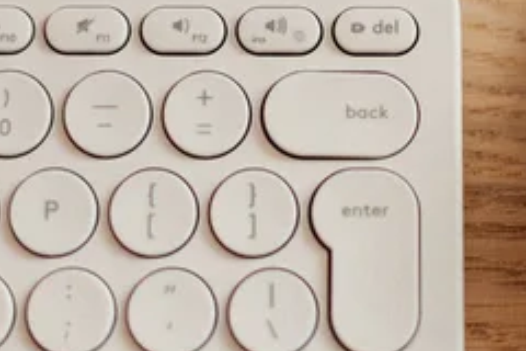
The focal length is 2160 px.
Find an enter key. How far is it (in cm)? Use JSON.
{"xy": [371, 259], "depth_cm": 38.5}
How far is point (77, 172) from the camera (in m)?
0.389
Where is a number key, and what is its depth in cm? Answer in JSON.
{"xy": [9, 115], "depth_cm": 39.2}
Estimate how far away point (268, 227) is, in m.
0.386
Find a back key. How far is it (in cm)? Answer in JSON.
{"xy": [340, 115], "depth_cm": 39.3}
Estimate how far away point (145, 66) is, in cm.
39.7
